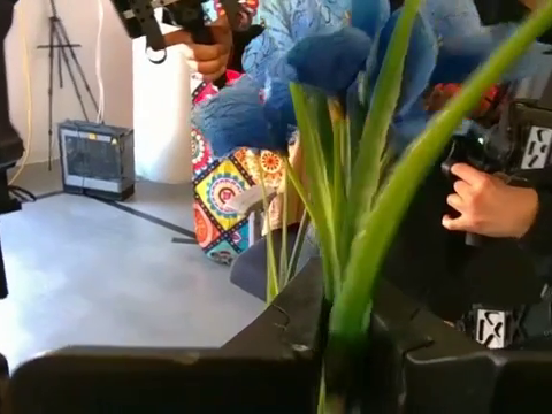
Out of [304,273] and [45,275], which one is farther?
[45,275]

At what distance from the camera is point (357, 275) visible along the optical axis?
7.6cm

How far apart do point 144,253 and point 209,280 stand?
508mm

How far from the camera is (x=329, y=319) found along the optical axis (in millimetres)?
79

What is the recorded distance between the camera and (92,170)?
3.08m

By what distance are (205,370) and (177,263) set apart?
2.41 meters

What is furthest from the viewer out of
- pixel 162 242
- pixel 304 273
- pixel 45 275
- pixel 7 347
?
pixel 162 242

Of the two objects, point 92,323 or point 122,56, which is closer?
point 92,323

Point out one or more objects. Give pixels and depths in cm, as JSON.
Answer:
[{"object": "stem", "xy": [357, 289], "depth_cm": 7.6}]

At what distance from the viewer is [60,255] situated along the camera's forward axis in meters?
2.28

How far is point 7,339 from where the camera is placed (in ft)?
5.33

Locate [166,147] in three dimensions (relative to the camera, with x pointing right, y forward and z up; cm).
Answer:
(-98.8, 344.0, 53.5)

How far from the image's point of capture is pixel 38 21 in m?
3.15

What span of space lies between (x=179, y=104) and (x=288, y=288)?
3.41 meters

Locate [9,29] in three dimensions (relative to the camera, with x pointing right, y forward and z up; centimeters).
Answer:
(-48.4, 70.9, 32.4)

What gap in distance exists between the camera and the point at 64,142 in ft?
9.91

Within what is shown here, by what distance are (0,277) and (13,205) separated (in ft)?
0.50

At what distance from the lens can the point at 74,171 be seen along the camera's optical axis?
310.5 centimetres
